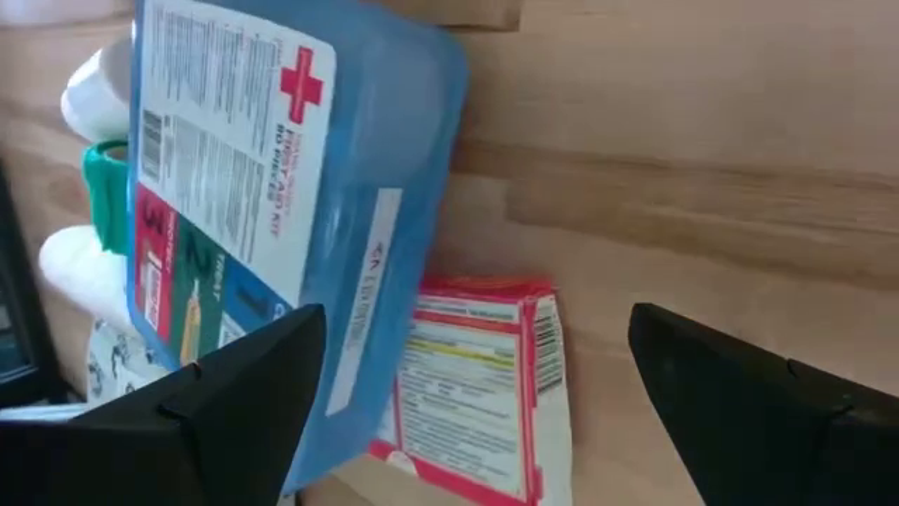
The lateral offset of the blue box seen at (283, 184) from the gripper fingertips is 55 millimeters left.
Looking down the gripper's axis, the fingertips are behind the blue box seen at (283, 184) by 27 millimeters.
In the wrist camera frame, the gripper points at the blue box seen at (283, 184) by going up.
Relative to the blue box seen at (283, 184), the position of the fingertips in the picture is lower.
